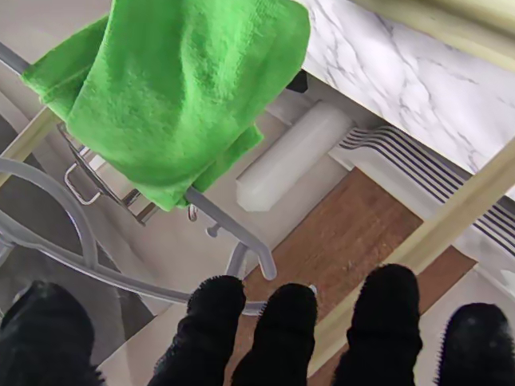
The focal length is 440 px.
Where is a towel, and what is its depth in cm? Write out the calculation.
Position in the image: (160, 84)
Edge pixels: (113, 3), (254, 118)
Apparent size = sqrt((254 - 113)^2 + (118 - 3)^2) = 182 px
Real size ≈ 10.3 cm
Distance = focal length * real size / apparent size = 440 * 10.3 / 182 = 24.9 cm
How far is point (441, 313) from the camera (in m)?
0.439
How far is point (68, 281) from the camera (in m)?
0.591
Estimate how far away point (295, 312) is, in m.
0.139
